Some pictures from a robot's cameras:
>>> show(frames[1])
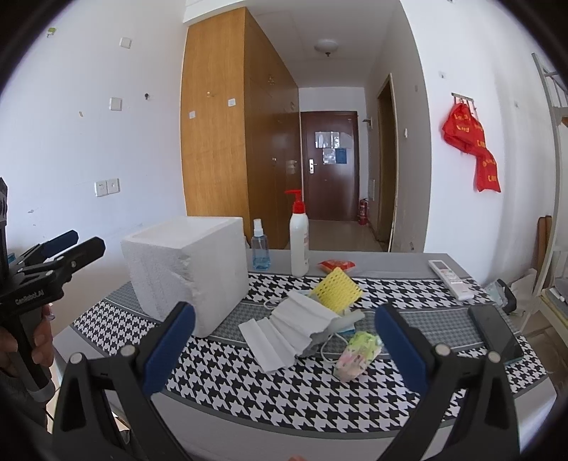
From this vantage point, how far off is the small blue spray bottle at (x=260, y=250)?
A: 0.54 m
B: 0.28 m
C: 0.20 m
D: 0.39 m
A

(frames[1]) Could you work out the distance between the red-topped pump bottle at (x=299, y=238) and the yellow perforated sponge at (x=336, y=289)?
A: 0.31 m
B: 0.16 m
B

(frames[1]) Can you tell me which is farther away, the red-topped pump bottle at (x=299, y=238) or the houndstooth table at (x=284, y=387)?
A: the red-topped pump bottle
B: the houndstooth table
A

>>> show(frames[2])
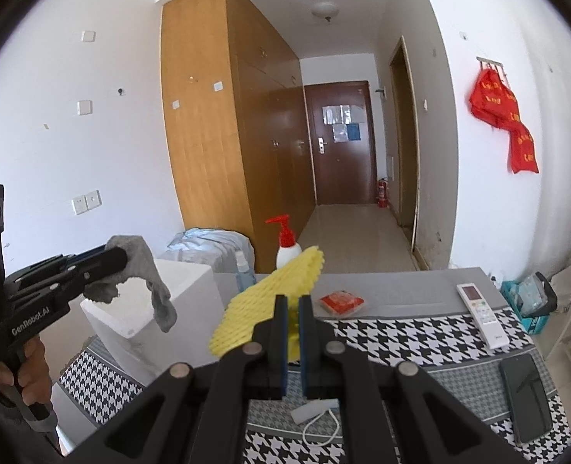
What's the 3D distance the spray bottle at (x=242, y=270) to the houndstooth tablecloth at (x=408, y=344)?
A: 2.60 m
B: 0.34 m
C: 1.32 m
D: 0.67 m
B

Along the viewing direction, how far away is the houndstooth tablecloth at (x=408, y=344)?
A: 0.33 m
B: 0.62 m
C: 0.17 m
A

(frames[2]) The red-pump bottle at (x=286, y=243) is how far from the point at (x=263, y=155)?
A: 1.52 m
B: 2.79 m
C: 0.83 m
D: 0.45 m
A

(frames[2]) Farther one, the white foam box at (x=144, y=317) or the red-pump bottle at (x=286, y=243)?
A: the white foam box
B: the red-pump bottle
B

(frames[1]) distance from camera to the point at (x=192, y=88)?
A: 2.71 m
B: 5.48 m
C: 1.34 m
C

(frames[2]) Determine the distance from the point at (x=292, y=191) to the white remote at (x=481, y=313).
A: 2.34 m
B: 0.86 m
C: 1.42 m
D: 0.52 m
A

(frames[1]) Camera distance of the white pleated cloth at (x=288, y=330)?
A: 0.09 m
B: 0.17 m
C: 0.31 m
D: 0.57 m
C

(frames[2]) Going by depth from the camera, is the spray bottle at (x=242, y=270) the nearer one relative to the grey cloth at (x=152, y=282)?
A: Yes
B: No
B

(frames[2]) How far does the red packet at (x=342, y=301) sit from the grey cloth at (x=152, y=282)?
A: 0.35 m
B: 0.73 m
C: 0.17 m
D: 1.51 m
A

